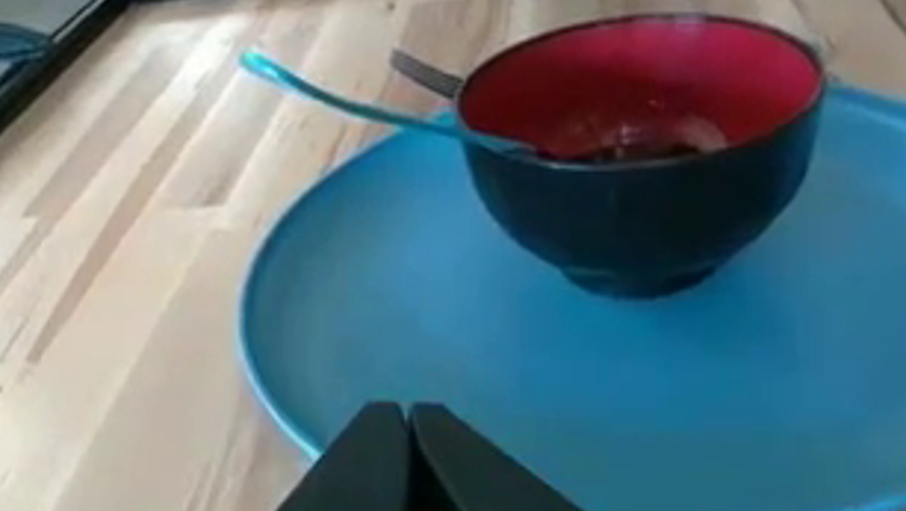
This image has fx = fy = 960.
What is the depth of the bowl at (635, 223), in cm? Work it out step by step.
Physical span ≈ 9.5 cm
Edges: (467, 156), (810, 156)
Span in pixels = 810 - 467 = 343 px
Depth = focal length * physical span / span in pixels = 960 * 9.5 / 343 = 26.6 cm
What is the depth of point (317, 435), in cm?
28.1
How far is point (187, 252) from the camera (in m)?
0.402
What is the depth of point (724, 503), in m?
0.233
